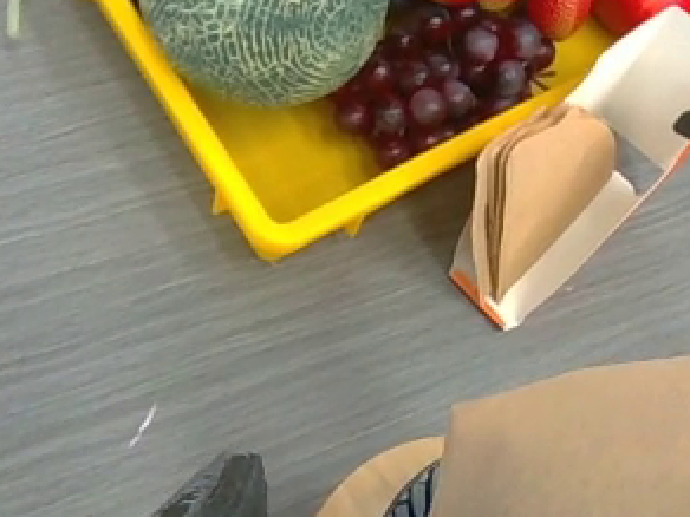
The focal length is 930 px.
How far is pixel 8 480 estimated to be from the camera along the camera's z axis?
0.445 m

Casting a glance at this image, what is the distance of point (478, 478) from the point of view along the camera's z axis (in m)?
0.121

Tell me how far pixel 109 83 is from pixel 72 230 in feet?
0.298

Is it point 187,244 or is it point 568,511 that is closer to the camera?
point 568,511

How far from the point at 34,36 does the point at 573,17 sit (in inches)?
11.78

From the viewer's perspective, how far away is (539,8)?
532mm

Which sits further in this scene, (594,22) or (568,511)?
(594,22)

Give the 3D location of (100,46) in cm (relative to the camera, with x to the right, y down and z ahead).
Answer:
(-13.6, -11.8, 54.5)

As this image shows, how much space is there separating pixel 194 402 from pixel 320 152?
0.162 m

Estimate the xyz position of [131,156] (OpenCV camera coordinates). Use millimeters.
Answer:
(-116, -54, 522)

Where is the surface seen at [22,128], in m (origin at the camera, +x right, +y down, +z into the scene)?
(-0.172, -0.068, 0.516)

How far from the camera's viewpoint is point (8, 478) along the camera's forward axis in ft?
1.460

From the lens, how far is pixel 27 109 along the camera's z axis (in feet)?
1.709

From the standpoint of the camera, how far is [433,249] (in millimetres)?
539

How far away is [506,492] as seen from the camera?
11.3cm

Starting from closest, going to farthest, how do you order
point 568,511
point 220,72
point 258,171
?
1. point 568,511
2. point 220,72
3. point 258,171

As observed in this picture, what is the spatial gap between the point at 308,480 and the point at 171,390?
8.4 cm

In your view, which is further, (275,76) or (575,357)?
(575,357)

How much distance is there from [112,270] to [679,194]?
1.154 feet

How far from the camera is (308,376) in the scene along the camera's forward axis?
49.5 cm

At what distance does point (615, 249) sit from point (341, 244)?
0.172 m

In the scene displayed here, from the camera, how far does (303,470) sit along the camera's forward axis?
475 millimetres

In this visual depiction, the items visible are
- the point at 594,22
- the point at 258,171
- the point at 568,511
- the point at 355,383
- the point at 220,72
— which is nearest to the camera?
the point at 568,511
